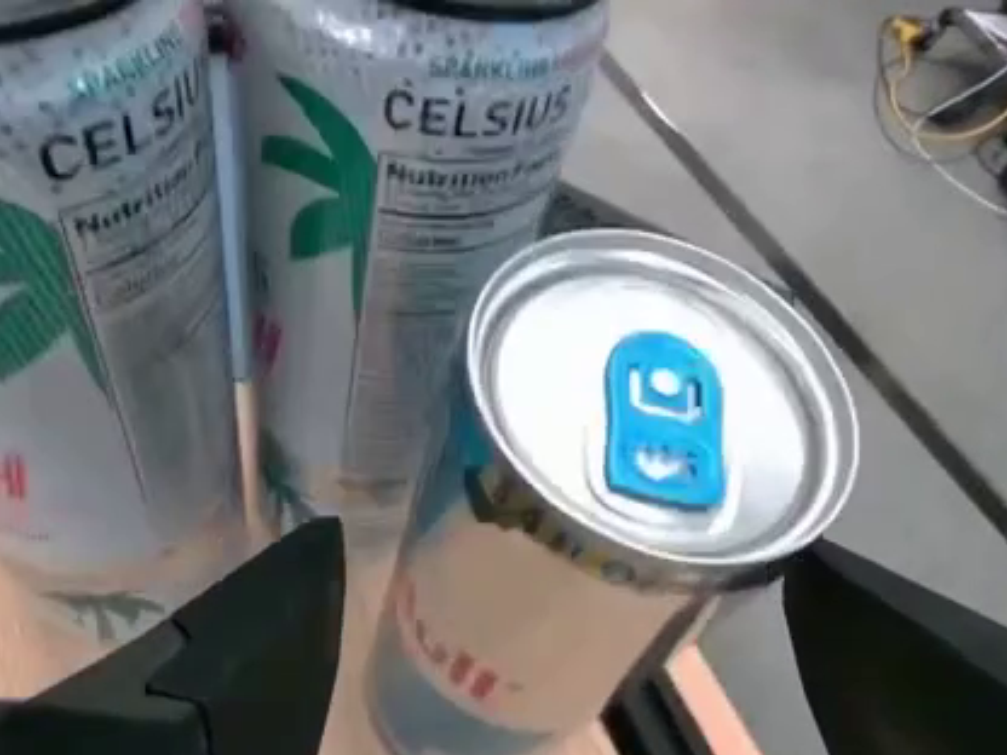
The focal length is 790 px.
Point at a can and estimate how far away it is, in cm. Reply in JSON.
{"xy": [616, 533], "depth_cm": 8.7}
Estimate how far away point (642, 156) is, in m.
1.881
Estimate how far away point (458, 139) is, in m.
0.106
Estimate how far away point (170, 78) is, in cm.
8.8
